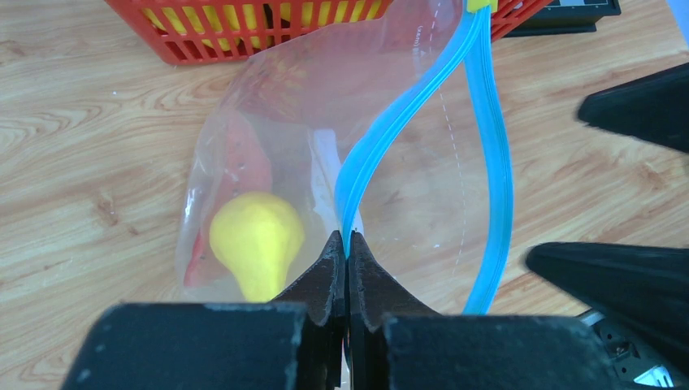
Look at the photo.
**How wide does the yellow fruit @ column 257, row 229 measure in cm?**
6.8

